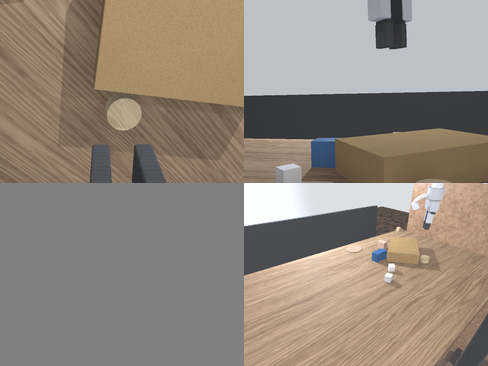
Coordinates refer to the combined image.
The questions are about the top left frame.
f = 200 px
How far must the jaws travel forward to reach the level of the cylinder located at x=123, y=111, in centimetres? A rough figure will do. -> Close to 17 centimetres.
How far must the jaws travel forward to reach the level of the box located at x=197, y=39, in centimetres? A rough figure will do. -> Close to 14 centimetres.
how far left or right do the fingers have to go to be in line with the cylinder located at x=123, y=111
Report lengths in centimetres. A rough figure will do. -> Close to 2 centimetres to the right.
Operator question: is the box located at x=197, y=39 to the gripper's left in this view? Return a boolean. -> False
